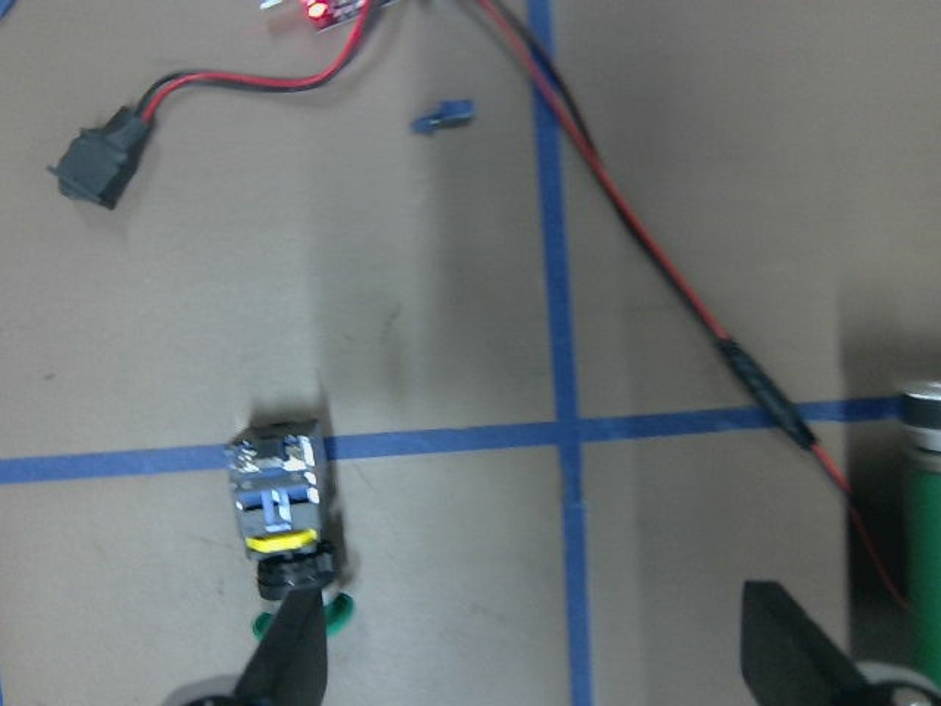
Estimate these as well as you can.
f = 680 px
### I'm aiming for the black connector at pixel (99,162): left or right from here?
left

### Find the depth of the black connector at pixel (99,162). Use centimetres. No need to be exact. Leave out the unit.
25

### Vertically, in the tool's frame, how far is it from the tool tip's line to the black connector at pixel (99,162) (centimetres)? No need to be exact.
12 up

